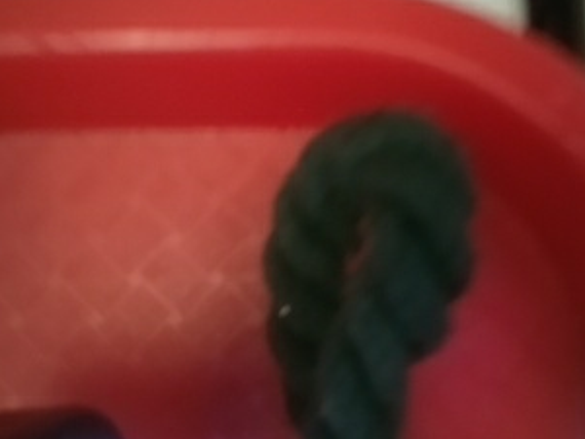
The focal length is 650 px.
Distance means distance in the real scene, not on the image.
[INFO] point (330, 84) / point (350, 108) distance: 0.5 centimetres
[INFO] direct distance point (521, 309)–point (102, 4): 7.3 centimetres
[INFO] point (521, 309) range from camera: 9.4 centimetres
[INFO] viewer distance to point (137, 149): 10.0 centimetres
